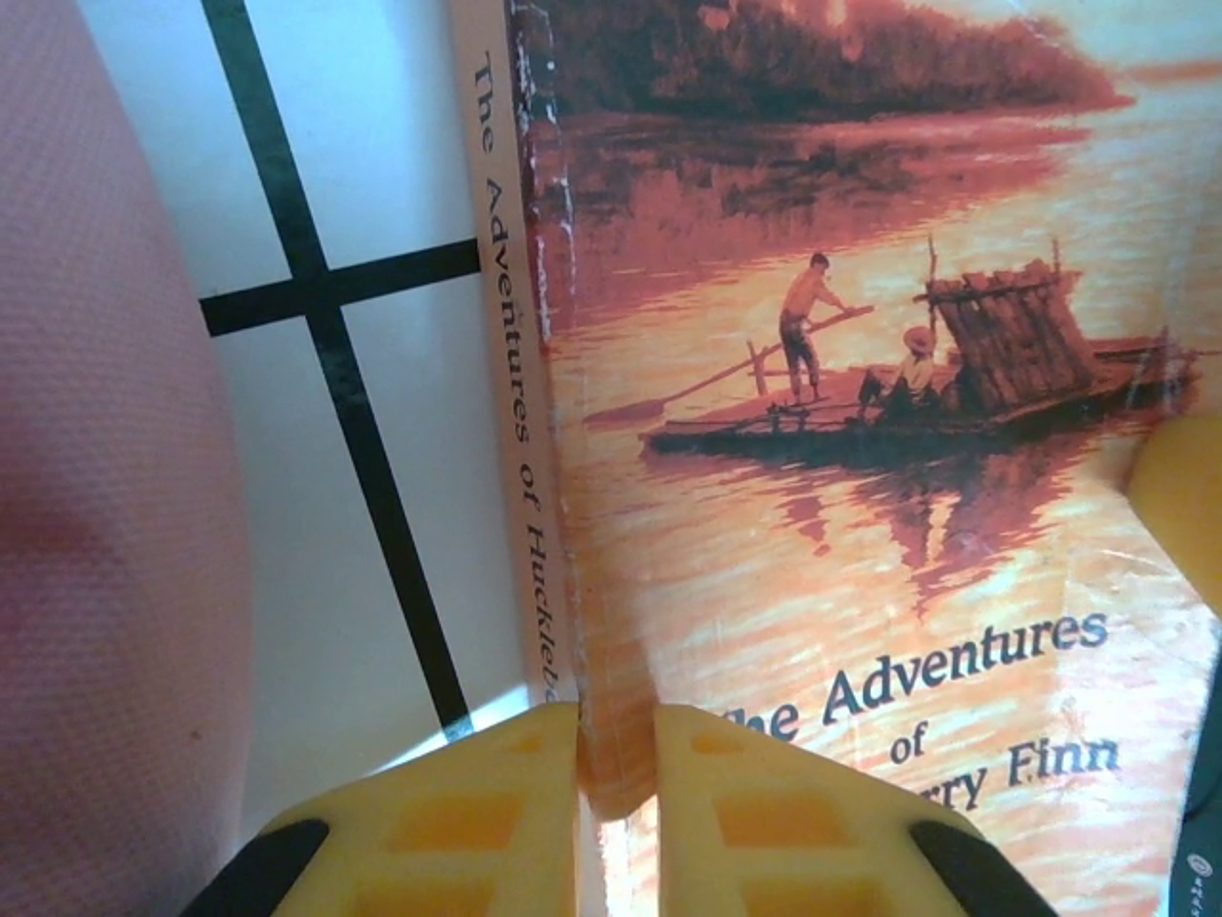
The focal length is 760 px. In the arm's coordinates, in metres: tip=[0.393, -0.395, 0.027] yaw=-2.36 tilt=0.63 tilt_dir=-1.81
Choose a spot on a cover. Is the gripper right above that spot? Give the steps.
Cover: at (860, 383)
Where the gripper would land: (618, 738)
Error right in the picture ≈ 0.030 m
Error up in the picture ≈ 0.043 m
Picture right, in the arm's axes = (cos(yaw), sin(yaw)) = (cos(-2.36), sin(-2.36)) = (-0.710, -0.704)
Picture up, in the arm's axes = (-sin(yaw), cos(yaw)) = (0.704, -0.710)
Move = error right × picture right + error up × picture up = 0.030 × (-0.710, -0.704) + 0.043 × (0.704, -0.710) = (0.009, -0.052) m
Target = tip + move = (0.393, -0.395) + (0.009, -0.052) = (0.402, -0.447) m
Distance to move = √(0.009² + (-0.052)²) = 0.053 m
Lined up (within 0.02 m)? 0.053 ≥ 0.02, so no
